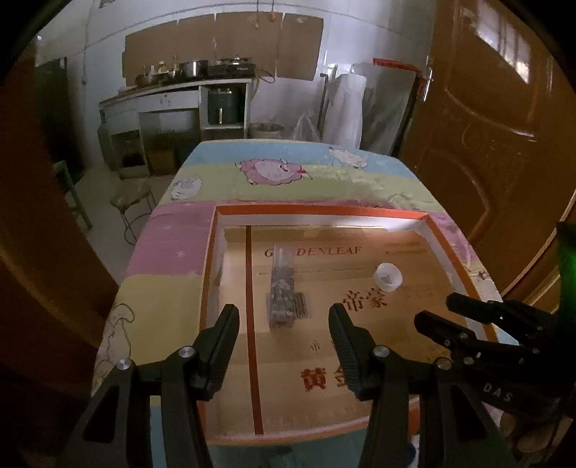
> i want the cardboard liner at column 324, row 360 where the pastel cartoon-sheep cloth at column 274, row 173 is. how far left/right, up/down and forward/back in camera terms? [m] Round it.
0.05 to the left, 0.23 up, 0.20 forward
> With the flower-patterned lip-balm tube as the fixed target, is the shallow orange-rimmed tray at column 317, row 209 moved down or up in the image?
down
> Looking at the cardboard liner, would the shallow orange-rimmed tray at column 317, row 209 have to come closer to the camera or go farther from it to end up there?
closer
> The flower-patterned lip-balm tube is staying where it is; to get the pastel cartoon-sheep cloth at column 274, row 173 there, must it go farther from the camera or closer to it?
closer
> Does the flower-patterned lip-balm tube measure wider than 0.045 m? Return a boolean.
False
